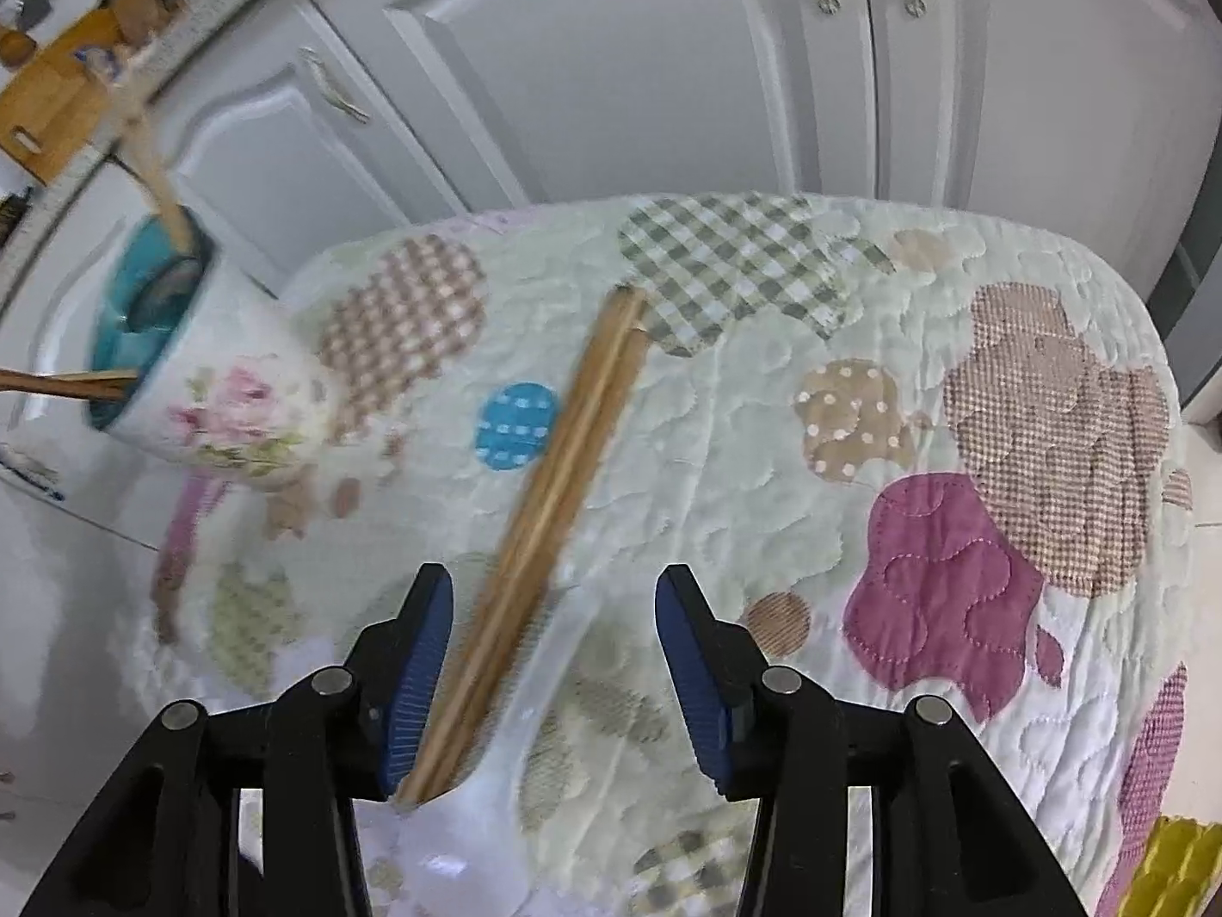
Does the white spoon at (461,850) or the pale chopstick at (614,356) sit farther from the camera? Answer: The pale chopstick
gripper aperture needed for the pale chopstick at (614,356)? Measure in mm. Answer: 21 millimeters
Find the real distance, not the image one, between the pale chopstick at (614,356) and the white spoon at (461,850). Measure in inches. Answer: 8.1 inches
